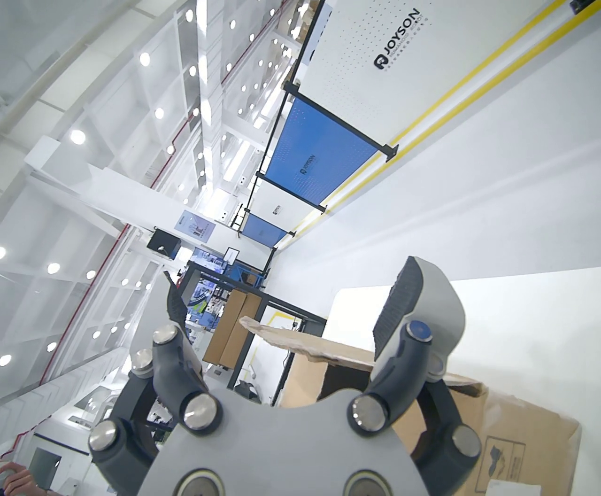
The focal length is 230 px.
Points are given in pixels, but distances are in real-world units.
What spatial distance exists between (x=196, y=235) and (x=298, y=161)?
2148mm

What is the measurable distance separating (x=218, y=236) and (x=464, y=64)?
3.380 metres

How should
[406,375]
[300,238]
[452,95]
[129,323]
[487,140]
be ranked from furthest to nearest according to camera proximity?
[129,323] > [300,238] > [452,95] > [487,140] > [406,375]

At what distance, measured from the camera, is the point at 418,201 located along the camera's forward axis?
1352mm

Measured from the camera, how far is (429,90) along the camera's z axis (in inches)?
60.03

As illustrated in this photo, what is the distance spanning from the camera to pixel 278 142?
2.159 m

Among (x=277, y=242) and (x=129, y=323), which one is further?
(x=129, y=323)

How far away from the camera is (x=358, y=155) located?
2.037 m

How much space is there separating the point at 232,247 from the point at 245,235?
0.294 metres

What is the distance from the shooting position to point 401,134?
1.807 meters

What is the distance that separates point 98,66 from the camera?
2.481 meters

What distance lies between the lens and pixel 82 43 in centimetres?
223.9

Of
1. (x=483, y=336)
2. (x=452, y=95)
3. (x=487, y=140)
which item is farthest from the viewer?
(x=452, y=95)

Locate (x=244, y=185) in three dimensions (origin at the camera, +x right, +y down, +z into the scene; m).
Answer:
(-1.201, -1.262, 5.016)

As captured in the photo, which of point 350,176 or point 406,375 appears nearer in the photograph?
point 406,375

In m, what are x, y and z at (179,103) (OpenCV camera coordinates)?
(-2.196, -2.575, 4.045)

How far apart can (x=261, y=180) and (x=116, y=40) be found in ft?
8.468

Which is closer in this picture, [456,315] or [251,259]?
[456,315]

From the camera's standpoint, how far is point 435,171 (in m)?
1.340

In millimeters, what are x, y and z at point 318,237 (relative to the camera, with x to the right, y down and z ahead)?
(223, -53, 2551)

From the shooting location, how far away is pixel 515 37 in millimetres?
1143

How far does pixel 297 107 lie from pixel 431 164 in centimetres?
112.1

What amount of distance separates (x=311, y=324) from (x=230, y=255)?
252.3 cm
